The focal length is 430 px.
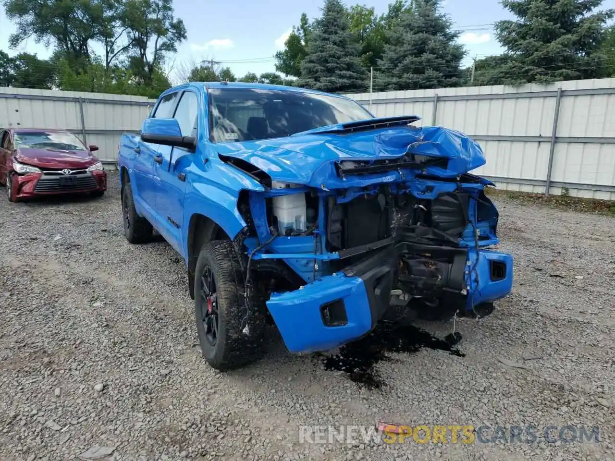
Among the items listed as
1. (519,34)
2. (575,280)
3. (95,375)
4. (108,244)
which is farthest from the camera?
(519,34)

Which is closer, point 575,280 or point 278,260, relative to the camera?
point 278,260

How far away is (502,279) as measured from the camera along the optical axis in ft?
9.30

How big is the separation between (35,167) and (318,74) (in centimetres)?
1341

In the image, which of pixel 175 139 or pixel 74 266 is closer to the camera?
pixel 175 139

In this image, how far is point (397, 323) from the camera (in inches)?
128

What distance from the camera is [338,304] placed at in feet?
7.55

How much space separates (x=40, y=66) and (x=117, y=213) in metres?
34.3

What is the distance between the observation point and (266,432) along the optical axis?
233 cm

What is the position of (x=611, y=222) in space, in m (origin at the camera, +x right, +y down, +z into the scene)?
(5.27, -0.14, 7.46)

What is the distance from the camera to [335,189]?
242cm

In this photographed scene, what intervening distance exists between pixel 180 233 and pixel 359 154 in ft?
5.76

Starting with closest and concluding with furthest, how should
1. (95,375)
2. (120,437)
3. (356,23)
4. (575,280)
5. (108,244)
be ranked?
(120,437) → (95,375) → (575,280) → (108,244) → (356,23)

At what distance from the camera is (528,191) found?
32.7 ft

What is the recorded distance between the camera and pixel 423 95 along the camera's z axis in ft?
37.1

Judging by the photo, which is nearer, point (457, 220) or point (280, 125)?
point (457, 220)

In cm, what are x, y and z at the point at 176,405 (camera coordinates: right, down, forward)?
(-78, 104, 256)

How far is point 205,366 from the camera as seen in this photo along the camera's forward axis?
296 cm

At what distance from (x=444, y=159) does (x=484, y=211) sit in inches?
26.1

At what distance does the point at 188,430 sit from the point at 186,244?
1.46 meters

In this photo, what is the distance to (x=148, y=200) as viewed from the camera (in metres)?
4.73

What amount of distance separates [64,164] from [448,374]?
8.52 meters

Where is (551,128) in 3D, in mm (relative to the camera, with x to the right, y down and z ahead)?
(5313, -2220, 9367)
